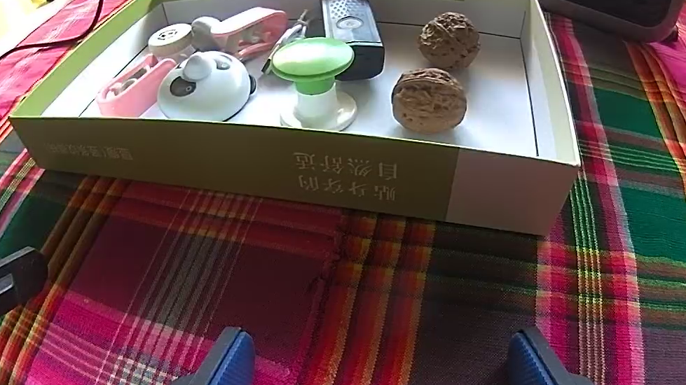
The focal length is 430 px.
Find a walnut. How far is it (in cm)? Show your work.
Pixel: (429, 101)
Opposite edges: (392, 101), (467, 101)
Size in the image = 467 - 392 = 75 px
Real size ≈ 3.0 cm
Distance = focal length × real size / size in the image = 430 × 3.0 / 75 = 17.2 cm
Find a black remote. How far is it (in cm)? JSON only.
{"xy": [347, 12], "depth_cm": 20.0}
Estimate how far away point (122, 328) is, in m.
0.125
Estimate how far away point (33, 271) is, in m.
0.126
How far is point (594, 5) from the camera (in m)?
0.230
